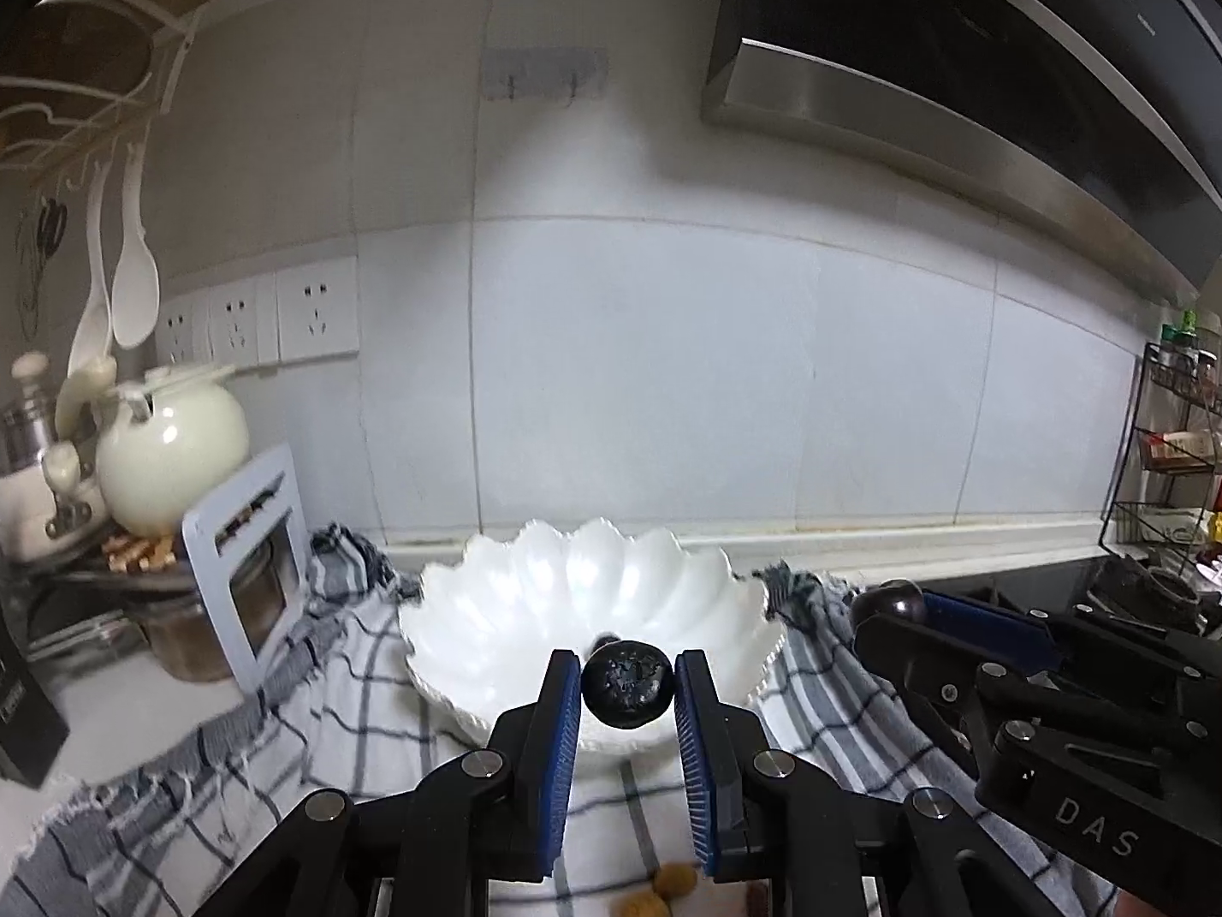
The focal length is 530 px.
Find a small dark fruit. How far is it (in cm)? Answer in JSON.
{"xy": [625, 681], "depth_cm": 11.8}
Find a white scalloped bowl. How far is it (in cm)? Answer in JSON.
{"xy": [487, 622], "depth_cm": 43.0}
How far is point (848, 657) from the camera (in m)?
0.379
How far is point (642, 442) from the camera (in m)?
0.502
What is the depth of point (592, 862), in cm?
25.8
